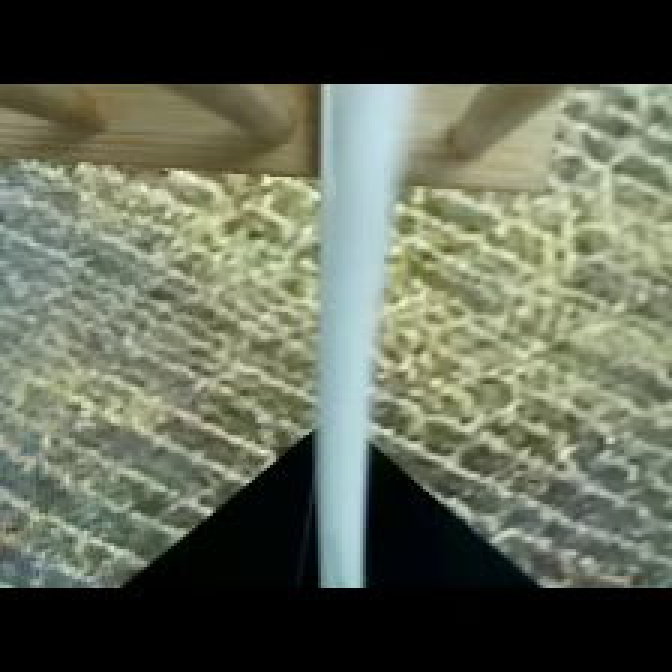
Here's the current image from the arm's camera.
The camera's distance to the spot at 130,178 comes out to 17 cm.
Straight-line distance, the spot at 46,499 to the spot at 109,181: 8 cm.
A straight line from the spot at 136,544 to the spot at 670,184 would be 15 cm long.
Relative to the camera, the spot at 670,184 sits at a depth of 15 cm.
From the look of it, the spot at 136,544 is 19 cm from the camera.
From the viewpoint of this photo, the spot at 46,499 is 19 cm away.
